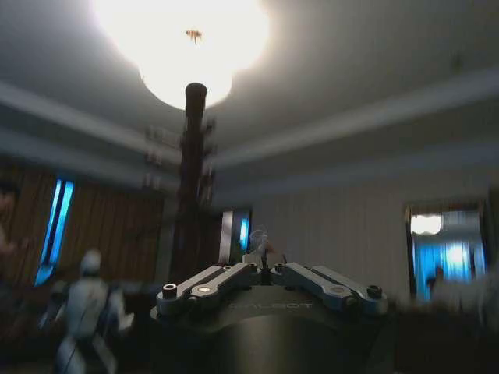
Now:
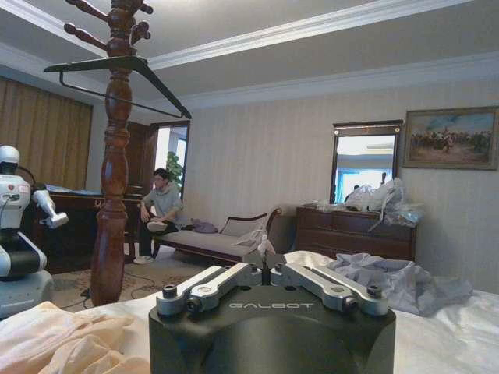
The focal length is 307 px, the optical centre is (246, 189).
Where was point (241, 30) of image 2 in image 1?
[297, 131]
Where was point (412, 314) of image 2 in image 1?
out of view
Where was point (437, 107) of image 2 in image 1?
out of view
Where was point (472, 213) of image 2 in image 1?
out of view
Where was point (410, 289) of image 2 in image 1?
out of view
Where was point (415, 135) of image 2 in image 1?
out of view
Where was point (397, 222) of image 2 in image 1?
out of view
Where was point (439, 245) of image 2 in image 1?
out of view
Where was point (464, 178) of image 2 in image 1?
out of view
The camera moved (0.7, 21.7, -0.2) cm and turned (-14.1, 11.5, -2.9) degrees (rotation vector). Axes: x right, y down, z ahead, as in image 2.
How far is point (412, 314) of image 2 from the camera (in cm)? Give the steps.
In image 1: out of view, so can't triangulate
Depth by eye: about 89.4 cm
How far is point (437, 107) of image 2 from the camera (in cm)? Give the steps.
In image 1: out of view, so can't triangulate
Depth by eye: about 312.5 cm
